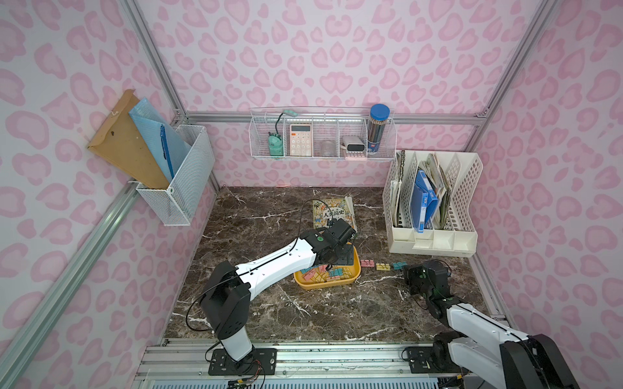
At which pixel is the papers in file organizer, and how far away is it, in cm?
(431, 168), 96.8 cm
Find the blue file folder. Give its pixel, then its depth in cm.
(423, 202), 88.3 cm
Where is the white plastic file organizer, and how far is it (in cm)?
(428, 196), 87.2 cm
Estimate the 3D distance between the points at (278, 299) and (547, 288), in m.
0.864
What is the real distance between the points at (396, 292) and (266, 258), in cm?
57.9
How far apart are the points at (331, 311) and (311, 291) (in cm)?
9.9
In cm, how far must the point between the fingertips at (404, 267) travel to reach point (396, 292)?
9.8
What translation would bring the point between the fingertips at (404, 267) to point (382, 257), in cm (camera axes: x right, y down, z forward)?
-6.3, -2.1, 7.5
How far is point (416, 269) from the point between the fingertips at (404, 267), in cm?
10.6
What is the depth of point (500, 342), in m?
0.463
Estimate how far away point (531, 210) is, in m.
0.804
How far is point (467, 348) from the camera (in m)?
0.592
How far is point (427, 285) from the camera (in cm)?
71.0
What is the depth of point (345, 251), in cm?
75.1
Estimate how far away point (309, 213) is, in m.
1.128
